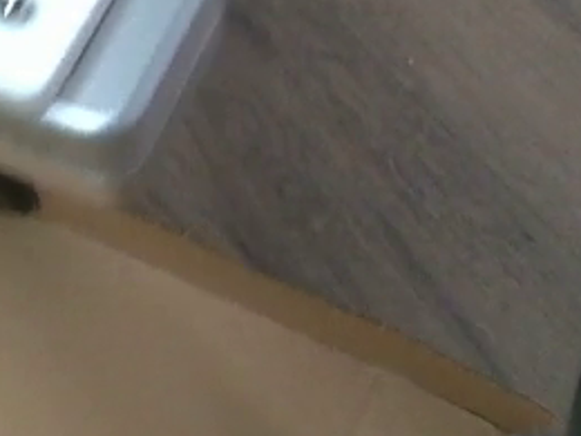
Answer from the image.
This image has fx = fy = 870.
- estimated 3D distance, the point at (441, 157) to the point at (532, 316): 88 millimetres.
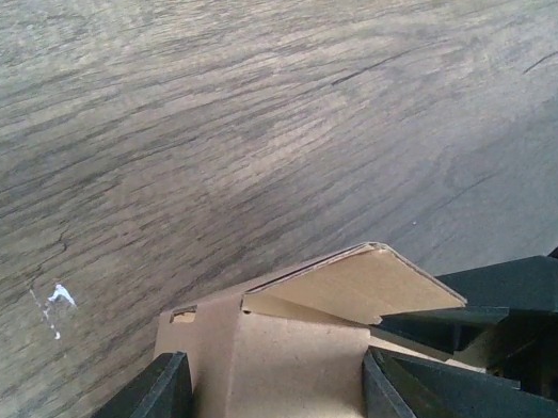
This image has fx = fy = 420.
- estimated 3D distance, the point at (320, 362) to the point at (314, 129): 182 millimetres.
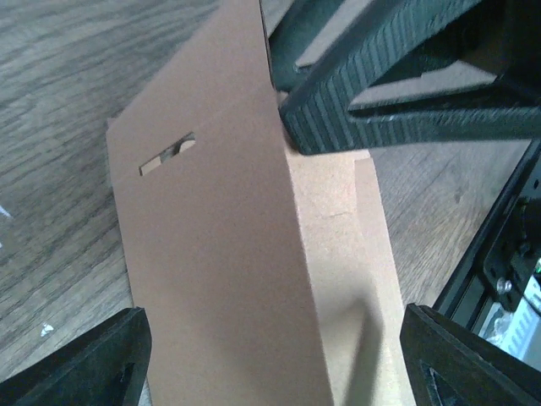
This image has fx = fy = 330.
- estimated 3D distance, the point at (439, 288) to the point at (128, 192): 278 millimetres.
